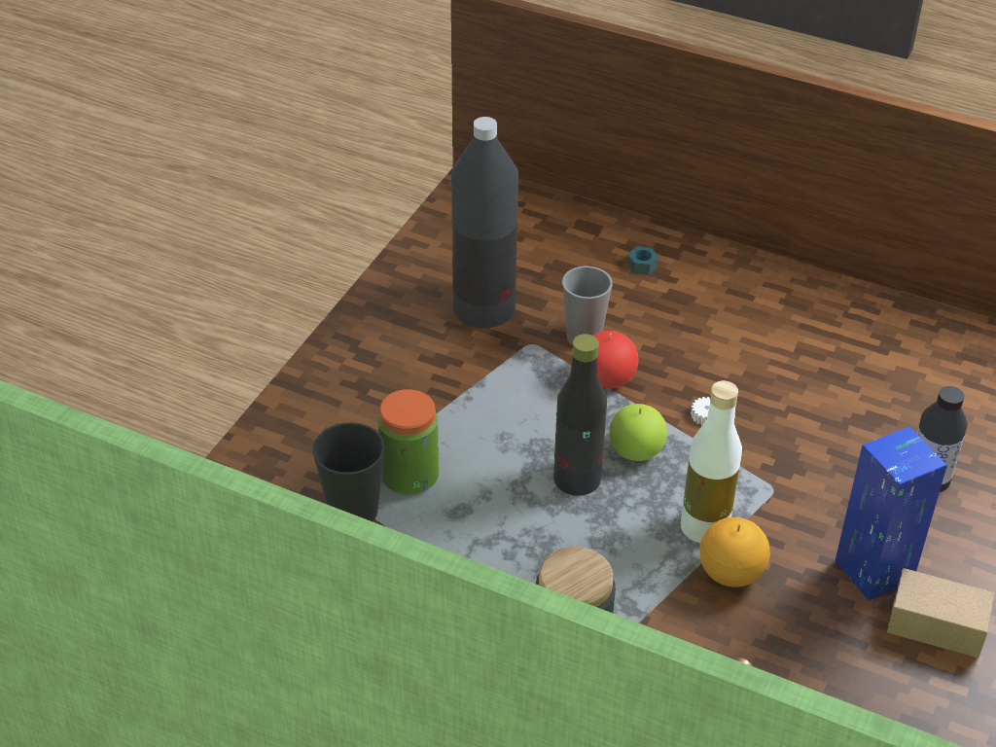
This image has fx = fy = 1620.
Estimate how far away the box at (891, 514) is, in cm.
181.5
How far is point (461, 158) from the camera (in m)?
2.103
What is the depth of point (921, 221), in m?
2.227
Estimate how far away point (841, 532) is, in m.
1.912
